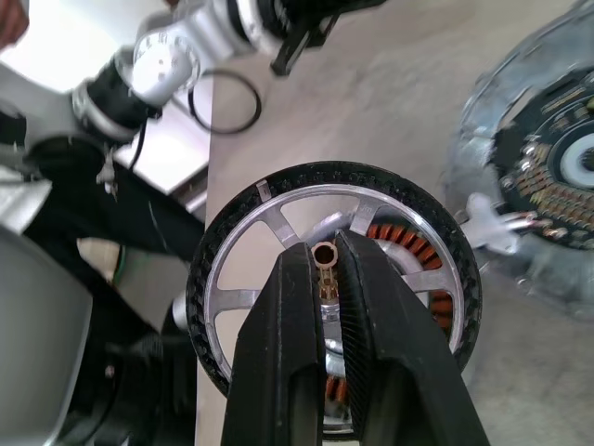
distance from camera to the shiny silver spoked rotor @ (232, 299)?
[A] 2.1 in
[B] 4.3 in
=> B
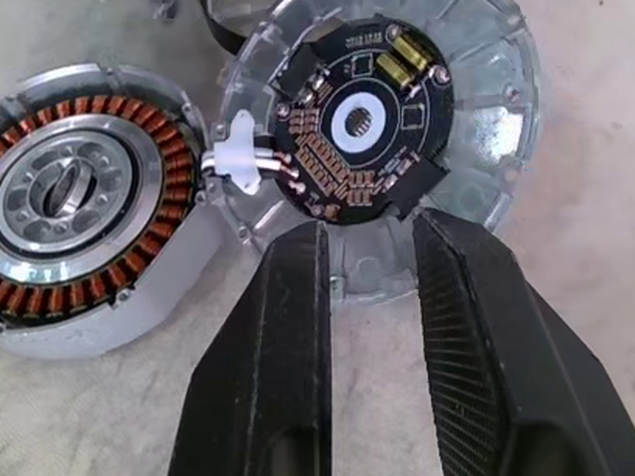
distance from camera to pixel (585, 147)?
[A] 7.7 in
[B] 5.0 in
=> A
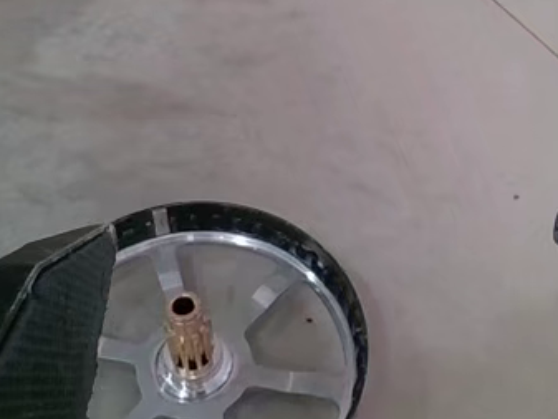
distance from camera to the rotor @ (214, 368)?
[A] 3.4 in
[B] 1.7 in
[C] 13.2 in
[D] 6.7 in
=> D
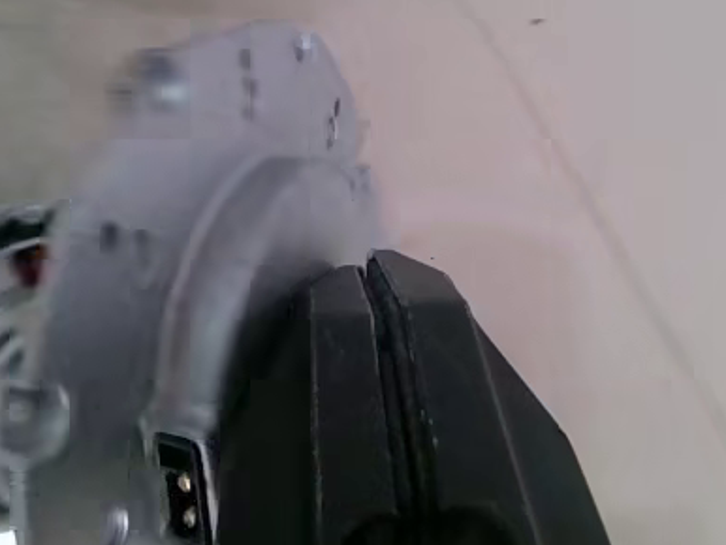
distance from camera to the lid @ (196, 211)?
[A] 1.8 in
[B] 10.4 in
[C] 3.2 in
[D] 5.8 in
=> C
